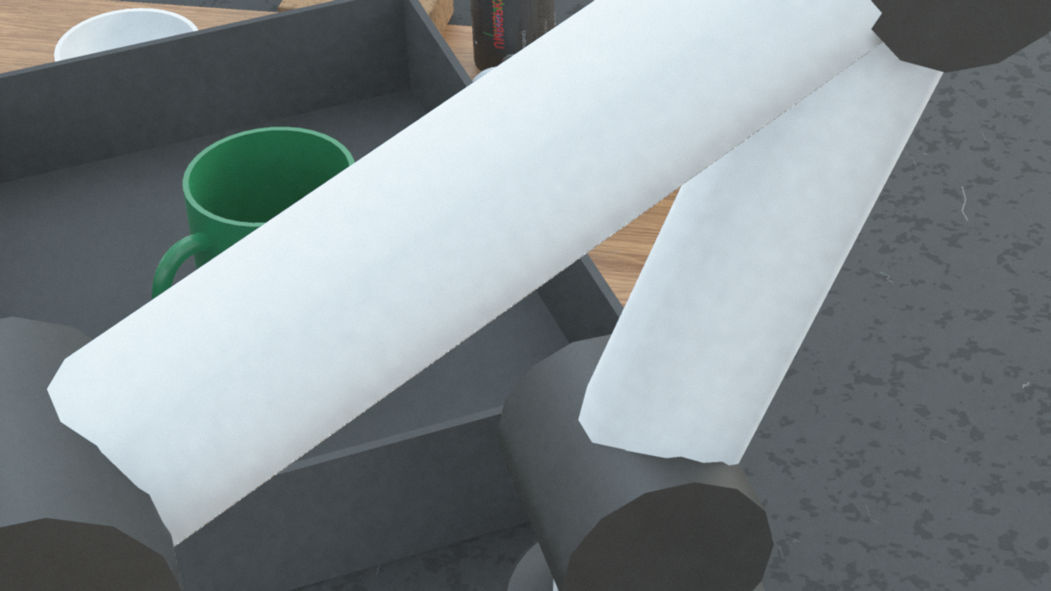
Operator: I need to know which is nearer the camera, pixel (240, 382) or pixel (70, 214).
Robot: It looks like pixel (240, 382) is nearer.
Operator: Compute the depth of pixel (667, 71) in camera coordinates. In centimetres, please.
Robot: Maybe 76.2 centimetres.
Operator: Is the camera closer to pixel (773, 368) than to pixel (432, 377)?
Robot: Yep.
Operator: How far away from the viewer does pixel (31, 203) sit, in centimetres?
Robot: I'd estimate 133.1 centimetres.
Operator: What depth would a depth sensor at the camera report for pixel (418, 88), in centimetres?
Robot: Estimated at 139.5 centimetres.
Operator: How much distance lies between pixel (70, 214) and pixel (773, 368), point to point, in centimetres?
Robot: roughly 56.0 centimetres
